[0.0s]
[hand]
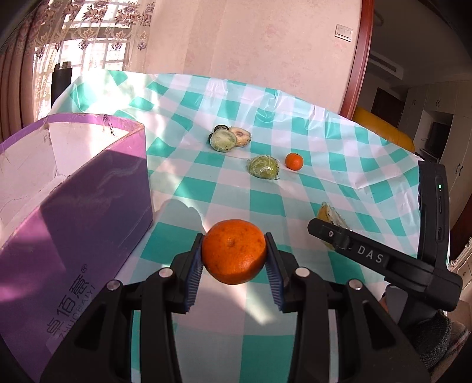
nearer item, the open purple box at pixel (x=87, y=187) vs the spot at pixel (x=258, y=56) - The open purple box at pixel (x=87, y=187)
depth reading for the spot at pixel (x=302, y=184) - 36.8 cm
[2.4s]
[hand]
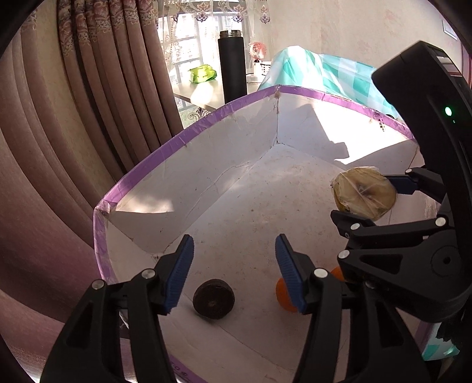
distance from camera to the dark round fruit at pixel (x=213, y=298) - 15.2 cm
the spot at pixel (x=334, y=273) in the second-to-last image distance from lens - 19.1 cm
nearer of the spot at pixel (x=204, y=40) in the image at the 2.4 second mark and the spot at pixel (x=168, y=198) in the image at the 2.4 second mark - The spot at pixel (x=168, y=198) in the image at the 2.4 second mark
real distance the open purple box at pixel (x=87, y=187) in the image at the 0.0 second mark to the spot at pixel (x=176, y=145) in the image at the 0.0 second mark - 33.4 cm
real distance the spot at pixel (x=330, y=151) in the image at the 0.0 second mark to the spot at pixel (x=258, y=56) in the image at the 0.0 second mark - 70.8 cm
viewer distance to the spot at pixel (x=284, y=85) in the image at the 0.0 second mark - 80.4 cm
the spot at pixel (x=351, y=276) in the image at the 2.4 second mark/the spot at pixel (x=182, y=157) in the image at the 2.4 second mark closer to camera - The spot at pixel (x=351, y=276) in the image at the 2.4 second mark
